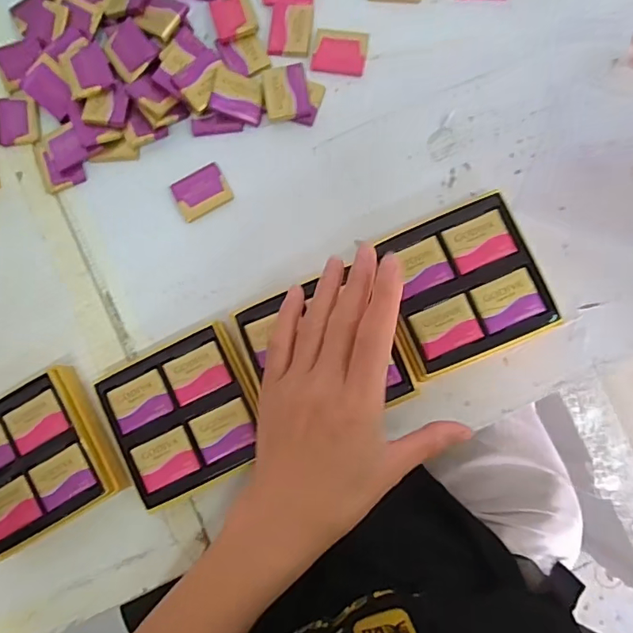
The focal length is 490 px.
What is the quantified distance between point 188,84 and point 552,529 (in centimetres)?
51.3

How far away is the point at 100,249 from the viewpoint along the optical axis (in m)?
0.37

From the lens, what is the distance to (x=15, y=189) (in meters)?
0.38

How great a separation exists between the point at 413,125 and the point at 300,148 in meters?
0.08

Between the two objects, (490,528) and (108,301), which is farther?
(490,528)

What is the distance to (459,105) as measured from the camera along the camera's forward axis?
36.9 cm

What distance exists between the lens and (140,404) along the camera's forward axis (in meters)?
0.33

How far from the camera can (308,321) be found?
283 mm

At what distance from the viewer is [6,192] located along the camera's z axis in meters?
0.38

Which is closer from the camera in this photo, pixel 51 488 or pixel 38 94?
pixel 51 488

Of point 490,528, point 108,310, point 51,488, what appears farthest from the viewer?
point 490,528

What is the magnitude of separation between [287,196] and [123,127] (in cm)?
13.3

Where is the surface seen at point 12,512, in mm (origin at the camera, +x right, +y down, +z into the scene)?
(-206, 133, 324)

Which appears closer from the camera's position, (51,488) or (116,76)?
(51,488)

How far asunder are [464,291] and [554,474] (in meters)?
0.29

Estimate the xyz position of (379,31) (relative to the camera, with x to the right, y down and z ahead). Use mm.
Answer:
(47, -215, 378)

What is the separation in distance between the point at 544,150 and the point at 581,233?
0.211 feet

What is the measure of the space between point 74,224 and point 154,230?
67 millimetres

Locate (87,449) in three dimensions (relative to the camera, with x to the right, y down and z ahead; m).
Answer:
(-0.154, 0.090, 0.325)

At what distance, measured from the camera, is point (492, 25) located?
1.226 feet

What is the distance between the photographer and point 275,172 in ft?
1.21

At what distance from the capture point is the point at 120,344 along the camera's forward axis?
0.36 metres

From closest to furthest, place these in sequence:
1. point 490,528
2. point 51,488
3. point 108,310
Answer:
point 51,488 < point 108,310 < point 490,528
